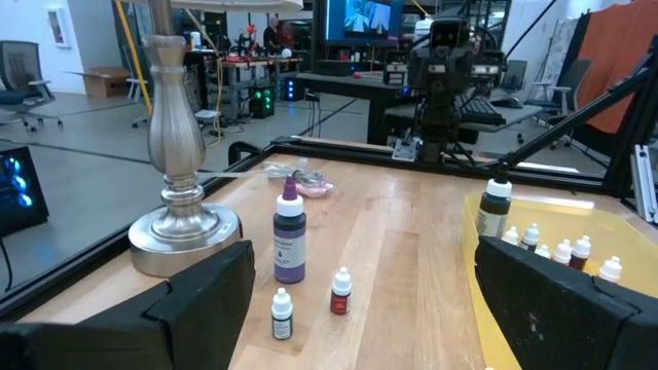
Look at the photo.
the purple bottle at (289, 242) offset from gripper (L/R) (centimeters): 5.4 left
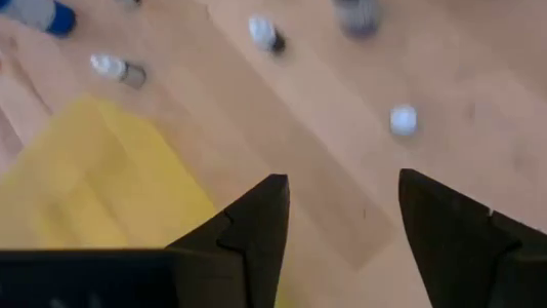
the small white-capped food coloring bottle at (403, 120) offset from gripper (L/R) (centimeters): 5.0 right
